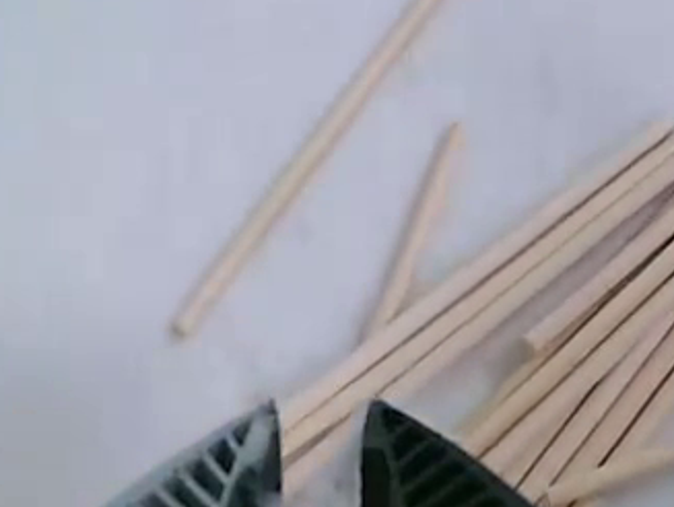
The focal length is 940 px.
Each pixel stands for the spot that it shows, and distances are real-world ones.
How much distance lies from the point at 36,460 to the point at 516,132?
0.484ft

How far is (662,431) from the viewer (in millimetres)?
226

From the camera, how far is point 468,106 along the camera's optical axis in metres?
0.253

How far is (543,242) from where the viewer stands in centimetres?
23.6

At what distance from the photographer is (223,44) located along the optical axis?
0.257 metres

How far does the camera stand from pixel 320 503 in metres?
0.215

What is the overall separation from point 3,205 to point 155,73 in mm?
54

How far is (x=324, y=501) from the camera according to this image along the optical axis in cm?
21.5

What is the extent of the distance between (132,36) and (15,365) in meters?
0.095

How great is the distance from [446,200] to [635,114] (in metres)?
0.058

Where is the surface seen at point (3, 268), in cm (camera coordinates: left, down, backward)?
(8.5, 0.4, -23.7)

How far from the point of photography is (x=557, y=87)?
0.255 m

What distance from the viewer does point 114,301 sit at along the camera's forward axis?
23.5 cm

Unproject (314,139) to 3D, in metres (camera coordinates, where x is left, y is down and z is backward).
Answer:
(0.006, -0.030, -0.248)
